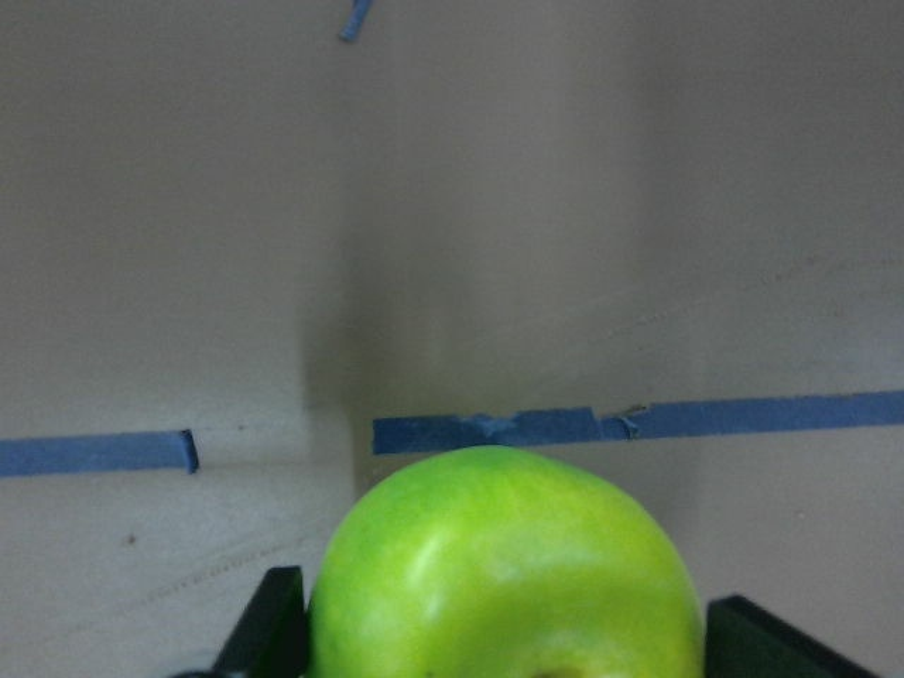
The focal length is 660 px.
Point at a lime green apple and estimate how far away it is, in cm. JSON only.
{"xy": [490, 561], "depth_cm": 13.4}
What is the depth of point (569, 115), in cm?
16.5
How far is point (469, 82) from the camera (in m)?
0.163
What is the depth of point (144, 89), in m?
0.158
